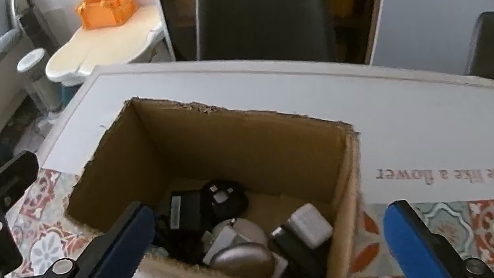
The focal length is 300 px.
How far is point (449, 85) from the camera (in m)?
0.516
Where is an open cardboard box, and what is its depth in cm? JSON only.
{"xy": [245, 146], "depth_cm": 30.6}
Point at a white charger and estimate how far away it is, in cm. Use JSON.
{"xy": [309, 226], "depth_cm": 28.9}
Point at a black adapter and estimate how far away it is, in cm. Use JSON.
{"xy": [223, 195], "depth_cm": 34.3}
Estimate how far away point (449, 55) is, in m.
0.956
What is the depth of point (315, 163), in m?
0.301
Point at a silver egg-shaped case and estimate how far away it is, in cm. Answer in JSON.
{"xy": [237, 259], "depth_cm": 25.2}
